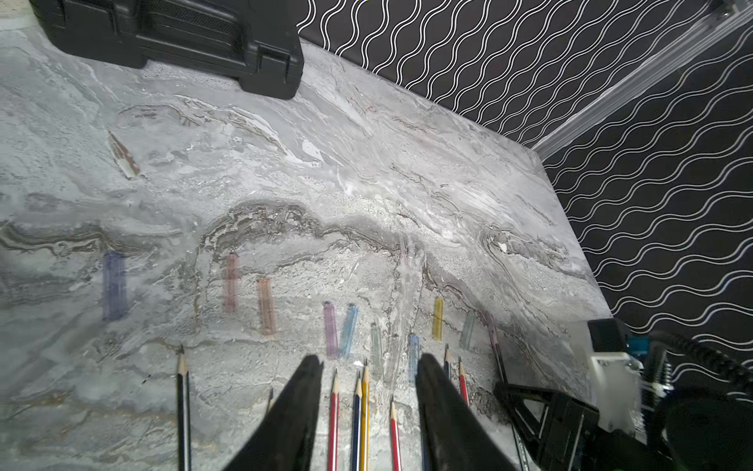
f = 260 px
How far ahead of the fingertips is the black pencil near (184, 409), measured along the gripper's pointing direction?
Roughly 4.6cm.
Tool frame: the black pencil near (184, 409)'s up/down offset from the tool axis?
Nudge it 10.2cm down.
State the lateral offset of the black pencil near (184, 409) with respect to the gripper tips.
12.9cm to the left, more or less.
